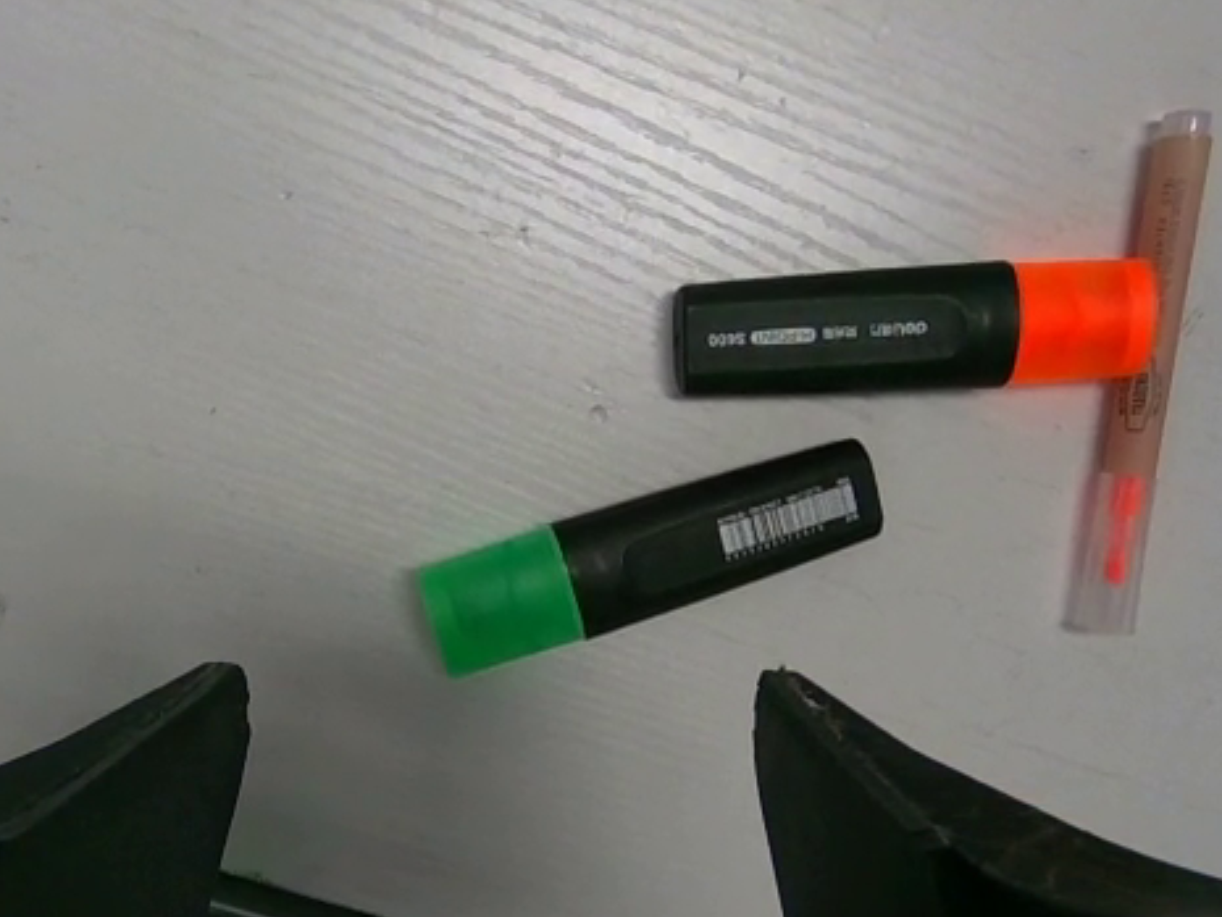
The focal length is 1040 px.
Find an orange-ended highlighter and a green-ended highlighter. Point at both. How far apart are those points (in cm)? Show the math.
Orange-ended highlighter: at (1115, 542), depth ≈ 24.3 cm
Green-ended highlighter: at (595, 574), depth ≈ 22.3 cm
Gap across the image ≈ 12.5 cm
Depth gap = 24.3 − 22.3 = 2.0 cm
Straight-line distance = √(gap across the image² + depth gap²) = √(12.5² + 2.0²) = 12.7 cm
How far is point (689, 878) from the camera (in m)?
0.259
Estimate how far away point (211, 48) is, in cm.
21.0
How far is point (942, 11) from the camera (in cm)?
22.2
